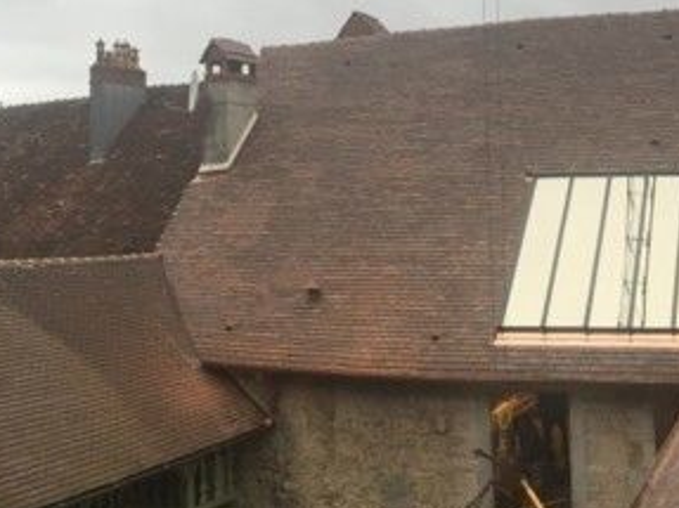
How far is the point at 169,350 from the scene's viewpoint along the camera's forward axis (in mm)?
13658

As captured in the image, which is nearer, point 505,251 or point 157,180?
point 505,251

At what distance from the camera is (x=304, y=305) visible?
1385 cm

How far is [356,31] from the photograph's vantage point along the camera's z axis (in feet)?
65.7

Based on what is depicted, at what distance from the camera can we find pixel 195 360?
13.8 m

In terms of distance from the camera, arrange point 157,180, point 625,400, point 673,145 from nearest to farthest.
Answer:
point 625,400, point 673,145, point 157,180

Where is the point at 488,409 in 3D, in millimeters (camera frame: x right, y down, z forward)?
(1855, 1942, 12240)

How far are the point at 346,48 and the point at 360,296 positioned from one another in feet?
19.5

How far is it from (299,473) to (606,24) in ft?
29.0

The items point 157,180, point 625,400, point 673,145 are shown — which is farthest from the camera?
point 157,180

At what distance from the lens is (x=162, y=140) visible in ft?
64.4

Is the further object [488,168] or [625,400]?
[488,168]

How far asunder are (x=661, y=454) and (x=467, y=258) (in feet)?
13.9

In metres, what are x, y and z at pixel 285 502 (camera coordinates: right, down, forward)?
(-0.72, 3.32, 13.38)

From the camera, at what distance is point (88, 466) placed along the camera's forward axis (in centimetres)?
1074

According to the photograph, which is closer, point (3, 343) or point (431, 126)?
point (3, 343)

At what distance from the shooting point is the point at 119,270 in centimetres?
1465

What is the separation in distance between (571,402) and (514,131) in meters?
4.86

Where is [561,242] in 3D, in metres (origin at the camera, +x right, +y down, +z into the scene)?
(3.02, -0.17, 13.32)

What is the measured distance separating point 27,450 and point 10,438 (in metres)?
0.21

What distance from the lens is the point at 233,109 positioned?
1685cm

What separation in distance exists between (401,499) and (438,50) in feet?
26.3

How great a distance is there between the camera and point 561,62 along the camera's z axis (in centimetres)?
1597
